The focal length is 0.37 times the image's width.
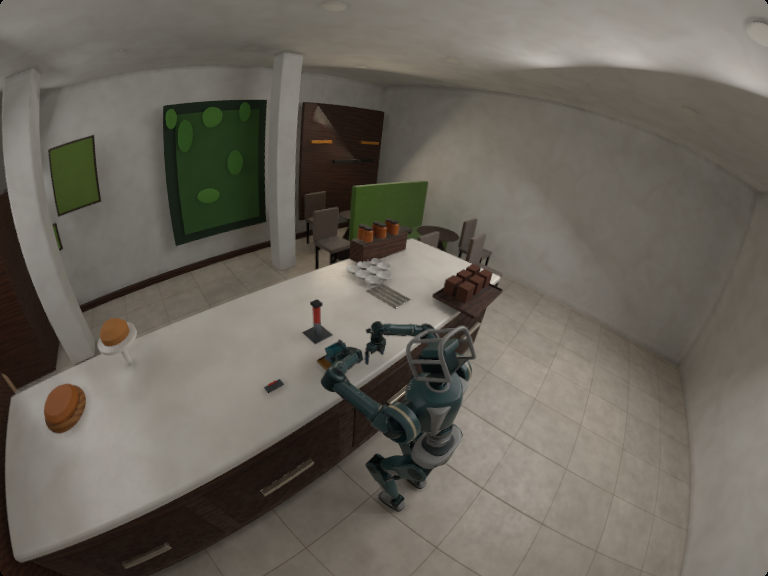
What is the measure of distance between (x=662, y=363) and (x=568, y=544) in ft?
12.165

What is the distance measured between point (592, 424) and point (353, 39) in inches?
188.71

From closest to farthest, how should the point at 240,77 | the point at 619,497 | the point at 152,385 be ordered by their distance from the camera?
1. the point at 152,385
2. the point at 619,497
3. the point at 240,77

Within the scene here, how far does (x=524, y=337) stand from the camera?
3.431 meters

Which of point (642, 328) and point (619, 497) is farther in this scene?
point (642, 328)

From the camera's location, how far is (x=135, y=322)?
8.955 ft

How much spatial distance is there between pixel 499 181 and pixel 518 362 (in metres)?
3.079

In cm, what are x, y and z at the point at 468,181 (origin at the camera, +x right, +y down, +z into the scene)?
(153.8, -193.8, 484.3)

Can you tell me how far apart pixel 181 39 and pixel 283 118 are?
1.740 m

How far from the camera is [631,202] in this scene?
3.015m

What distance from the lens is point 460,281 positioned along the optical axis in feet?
7.243

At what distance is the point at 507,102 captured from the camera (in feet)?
12.421

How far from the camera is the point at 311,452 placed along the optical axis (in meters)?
1.450

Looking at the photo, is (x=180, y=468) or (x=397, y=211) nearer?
(x=180, y=468)

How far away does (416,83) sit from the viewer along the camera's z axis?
4.465 m

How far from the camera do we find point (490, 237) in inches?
193.97

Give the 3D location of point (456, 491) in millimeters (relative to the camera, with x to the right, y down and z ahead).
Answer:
(538, 1509, 1718)

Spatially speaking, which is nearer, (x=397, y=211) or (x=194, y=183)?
(x=194, y=183)

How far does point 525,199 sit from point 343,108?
3.662 m

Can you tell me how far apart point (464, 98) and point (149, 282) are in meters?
6.111

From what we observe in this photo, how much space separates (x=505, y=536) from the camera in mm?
1367

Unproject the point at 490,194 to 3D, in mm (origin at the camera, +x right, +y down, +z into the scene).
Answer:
(1872, -1643, 4644)

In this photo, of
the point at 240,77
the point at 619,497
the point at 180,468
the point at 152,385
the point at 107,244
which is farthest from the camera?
the point at 240,77
